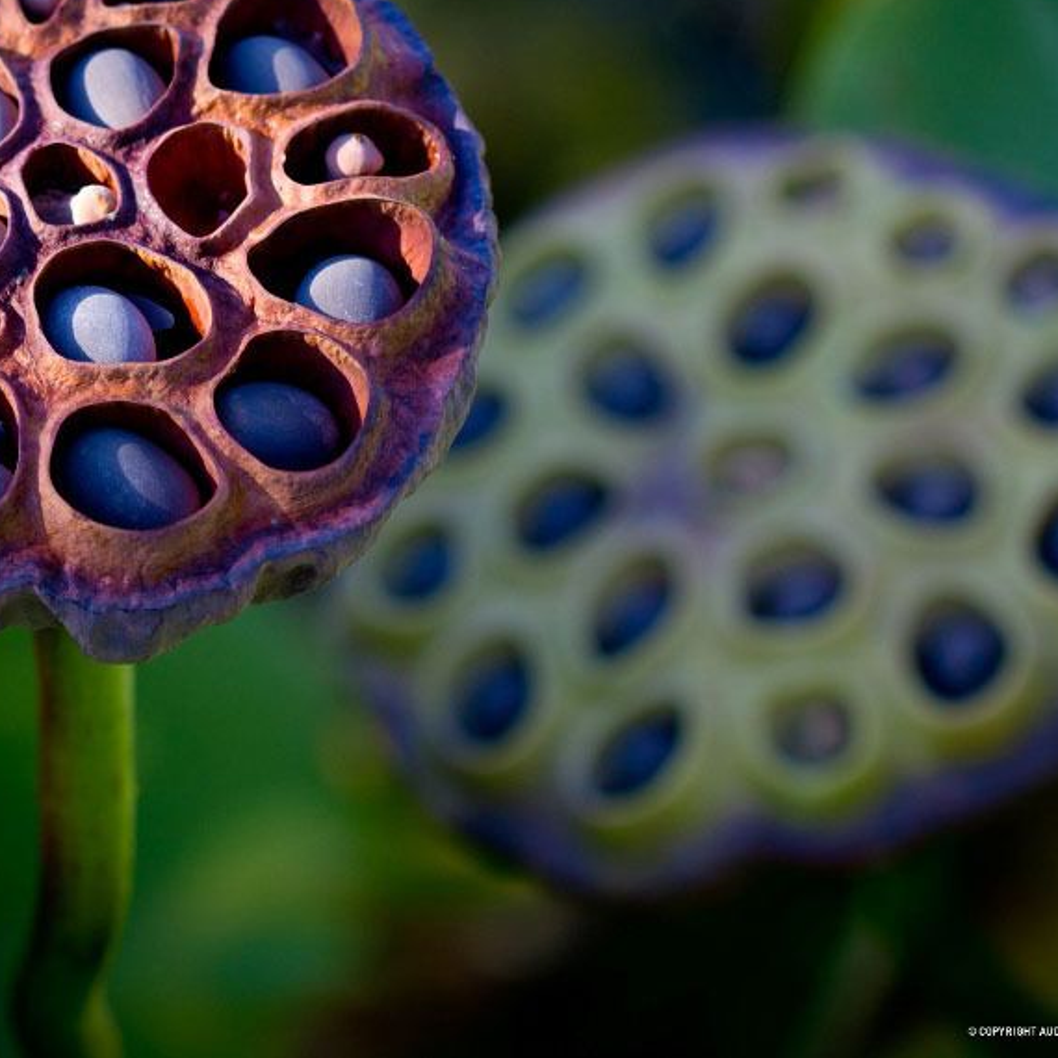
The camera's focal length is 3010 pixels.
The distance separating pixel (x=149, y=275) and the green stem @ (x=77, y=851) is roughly 7 centimetres.
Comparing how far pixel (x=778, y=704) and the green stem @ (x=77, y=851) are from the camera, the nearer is the green stem @ (x=77, y=851).
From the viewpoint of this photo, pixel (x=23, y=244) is 27 centimetres away.
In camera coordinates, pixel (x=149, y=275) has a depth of 27 centimetres.
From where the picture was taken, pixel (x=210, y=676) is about 43 centimetres away.
